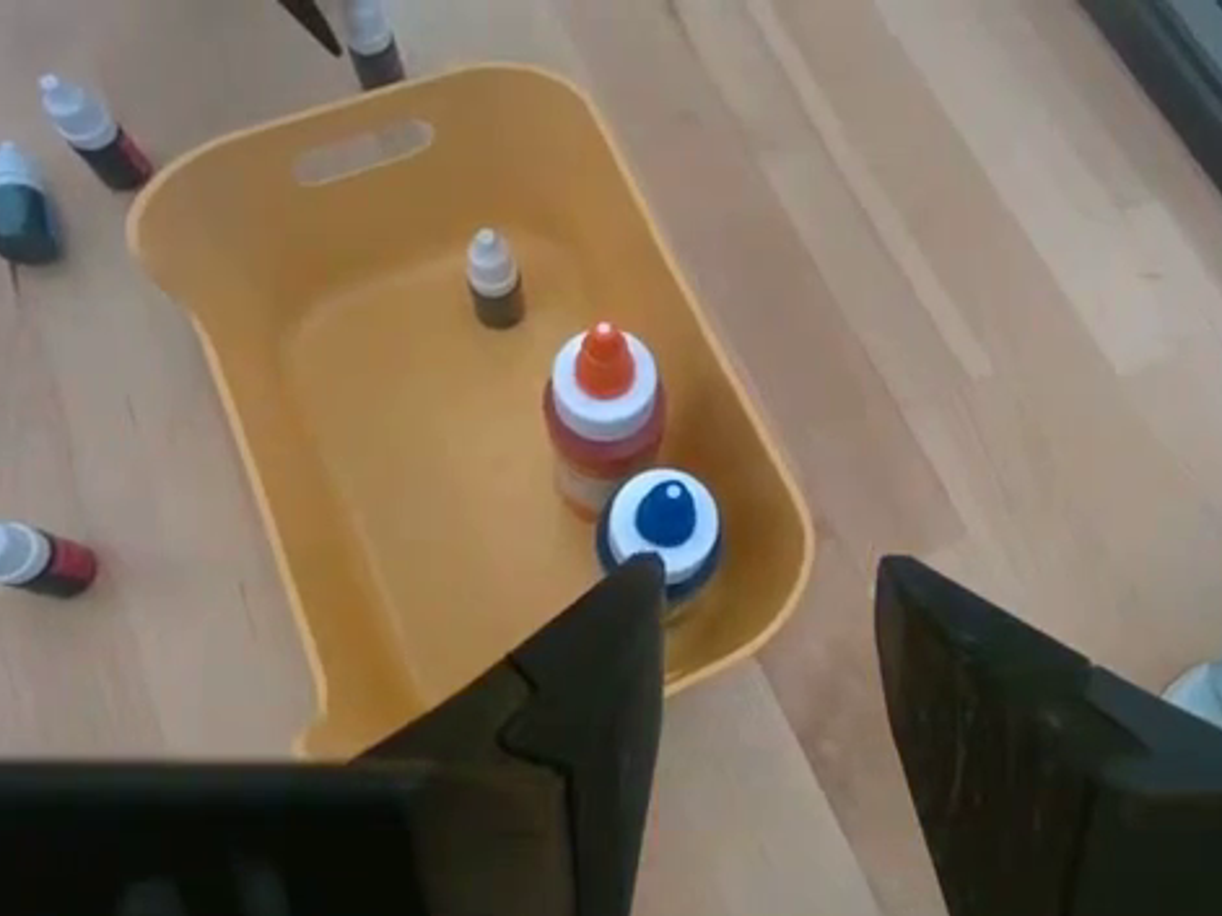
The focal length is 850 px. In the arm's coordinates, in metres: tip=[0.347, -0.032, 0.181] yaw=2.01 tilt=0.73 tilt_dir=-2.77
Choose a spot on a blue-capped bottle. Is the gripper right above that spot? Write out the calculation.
Blue-capped bottle: pixel (657, 520)
Going straight down, the gripper lands at: (699, 730)
Gap right in the picture ~ -0.016 m
Gap up in the picture ~ 0.042 m
Picture right, in the arm's axes = (cos(yaw), sin(yaw)) = (cos(2.01), sin(2.01)) = (-0.425, 0.905)
Picture up, in the arm's axes = (-sin(yaw), cos(yaw)) = (-0.905, -0.425)
Move = gap right * picture right + gap up * picture up = -0.016 * (-0.425, 0.905) + 0.042 * (-0.905, -0.425) = (-0.031, -0.032) m
New position = tip + move = (0.347, -0.032) + (-0.031, -0.032) = (0.316, -0.064) m
Distance to move = sqrt((-0.031)**2 + (-0.032)**2) = 0.045 m
Lined up (within 0.02 m)? 0.045 >= 0.02, so no
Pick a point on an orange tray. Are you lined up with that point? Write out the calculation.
Orange tray: pixel (304, 224)
Going straight down, the gripper lands at: (699, 730)
Gap right in the picture ~ -0.139 m
Gap up in the picture ~ 0.160 m
Picture right, in the arm's axes = (cos(yaw), sin(yaw)) = (cos(2.01), sin(2.01)) = (-0.425, 0.905)
Picture up, in the arm's axes = (-sin(yaw), cos(yaw)) = (-0.905, -0.425)
Move = gap right * picture right + gap up * picture up = -0.139 * (-0.425, 0.905) + 0.160 * (-0.905, -0.425) = (-0.086, -0.194) m
New position = tip + move = (0.347, -0.032) + (-0.086, -0.194) = (0.261, -0.226) m
Distance to move = sqrt((-0.086)**2 + (-0.194)**2) = 0.212 m
Lined up (within 0.02 m)? 0.212 >= 0.02, so no
